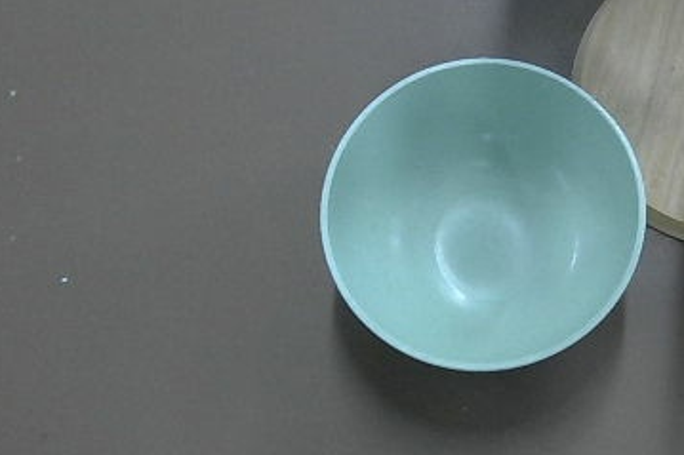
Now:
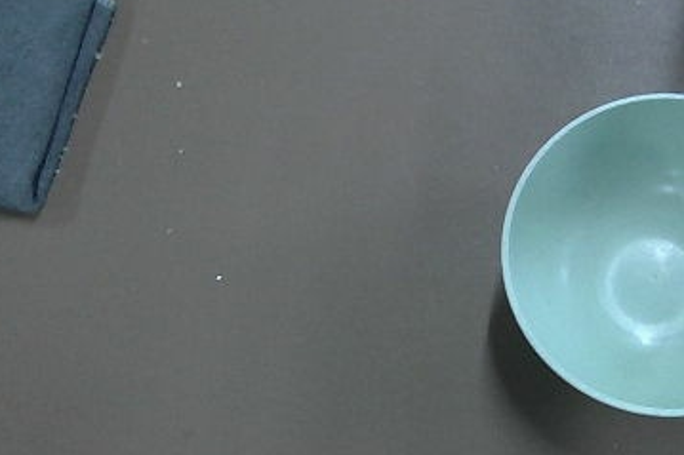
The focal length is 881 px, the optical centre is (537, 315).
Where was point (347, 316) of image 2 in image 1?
[194, 307]
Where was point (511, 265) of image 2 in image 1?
[332, 238]
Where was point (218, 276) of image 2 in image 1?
[63, 278]
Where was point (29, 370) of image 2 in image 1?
out of view
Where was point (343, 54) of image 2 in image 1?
[175, 50]
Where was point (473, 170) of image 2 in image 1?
[309, 153]
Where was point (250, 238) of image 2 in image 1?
[93, 239]
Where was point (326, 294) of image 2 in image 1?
[172, 286]
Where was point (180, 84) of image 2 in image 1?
[14, 94]
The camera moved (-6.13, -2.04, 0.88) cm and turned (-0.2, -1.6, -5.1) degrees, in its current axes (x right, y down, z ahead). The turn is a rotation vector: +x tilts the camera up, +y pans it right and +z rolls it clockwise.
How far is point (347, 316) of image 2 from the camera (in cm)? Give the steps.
In image 1: (194, 307)
Lens distortion: small
With the camera's turn undone = (194, 307) rotated by (0.2, 1.6, 5.1) degrees = (224, 275)
Disparity in x = 224 - 347 = -123 px
Pixels from centre = 224 - 537 = -313 px
Depth = (focal length * move right - pixels from centre * move ahead) / disparity = (881 * (-6.13) - (-313) * 0.88) / (-123) = (-5400.53 - (-275.44)) / (-123) = -5125.09 / (-123) = 41.7 cm
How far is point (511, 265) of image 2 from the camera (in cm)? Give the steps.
In image 1: (332, 238)
Lens distortion: small
With the camera's turn undone = (332, 238) rotated by (0.2, 1.6, 5.1) degrees = (365, 219)
Disparity in x = 365 - 511 = -146 px
Pixels from centre = 365 - 537 = -172 px
Depth = (focal length * move right - pixels from centre * move ahead) / disparity = (881 * (-6.13) - (-172) * 0.88) / (-146) = (-5400.53 - (-151.36)) / (-146) = -5249.17 / (-146) = 36.0 cm
